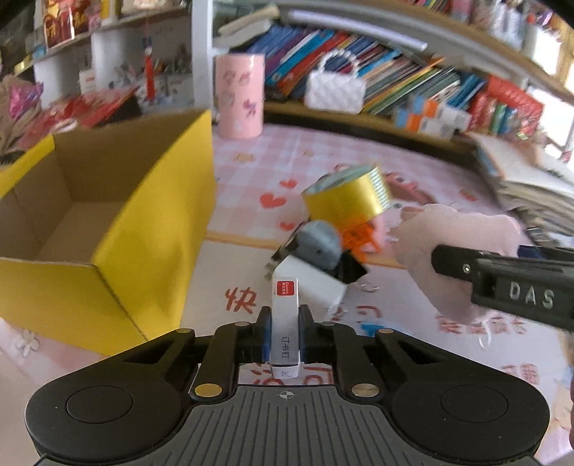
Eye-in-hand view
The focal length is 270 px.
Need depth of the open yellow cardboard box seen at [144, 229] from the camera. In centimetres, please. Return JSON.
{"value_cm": 13.6}
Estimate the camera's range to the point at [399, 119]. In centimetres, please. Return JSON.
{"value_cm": 50.4}
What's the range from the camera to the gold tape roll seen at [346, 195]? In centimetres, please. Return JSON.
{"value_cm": 23.9}
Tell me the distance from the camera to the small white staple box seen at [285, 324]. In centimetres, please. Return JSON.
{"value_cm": 12.5}
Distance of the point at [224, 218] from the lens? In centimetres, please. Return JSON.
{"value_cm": 30.0}
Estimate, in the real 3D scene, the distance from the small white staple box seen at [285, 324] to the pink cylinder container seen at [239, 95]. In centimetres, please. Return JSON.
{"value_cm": 41.7}
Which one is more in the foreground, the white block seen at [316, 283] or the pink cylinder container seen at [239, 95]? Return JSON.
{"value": "white block"}
